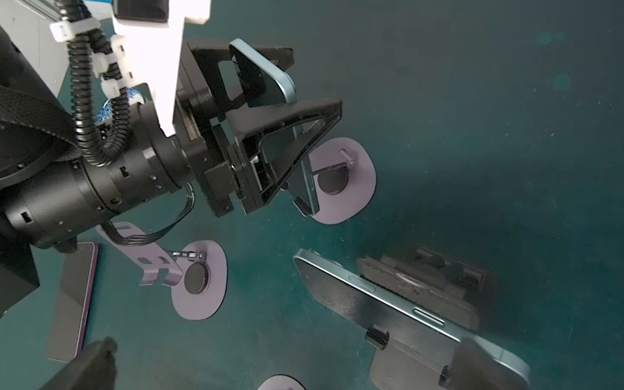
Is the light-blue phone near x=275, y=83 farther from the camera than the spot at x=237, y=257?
No.

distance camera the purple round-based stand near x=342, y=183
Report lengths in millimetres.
374 millimetres.

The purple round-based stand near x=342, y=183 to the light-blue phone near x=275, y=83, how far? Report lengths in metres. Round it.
0.18 metres.

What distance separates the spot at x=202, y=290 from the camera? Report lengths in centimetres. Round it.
42 centimetres.

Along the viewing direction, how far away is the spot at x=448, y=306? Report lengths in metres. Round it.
0.20 metres.

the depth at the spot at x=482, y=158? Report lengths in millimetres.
327 millimetres.

